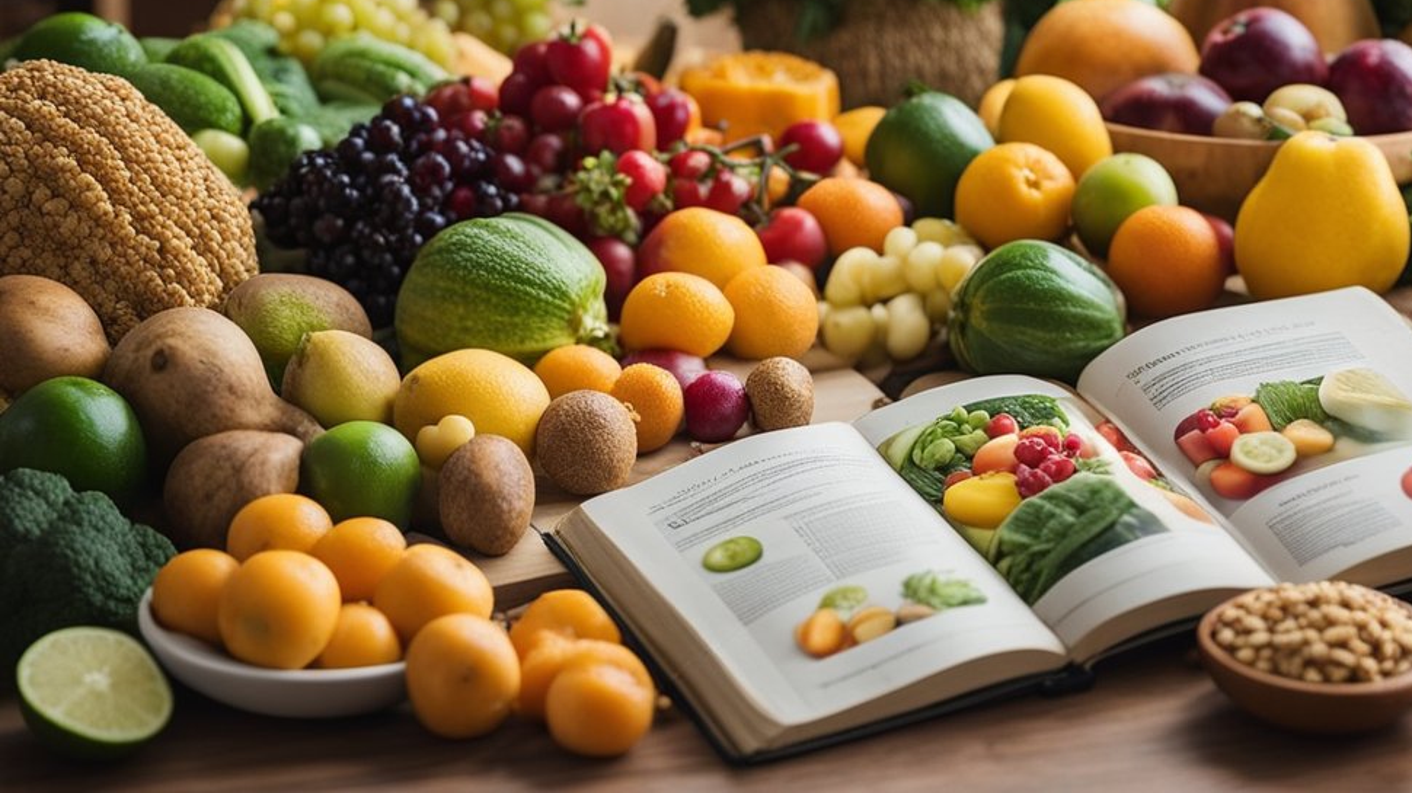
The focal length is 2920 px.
the open cookbook further from lens than the wooden bowl seen at (1248, 160)
(yes/no)
No
How far is the white bowl seen at (270, 680) from me, looking through this camera in feet?
3.6 ft
If I'm looking through this camera, how far away is the spot at pixel (759, 572) in feet?
3.8 ft
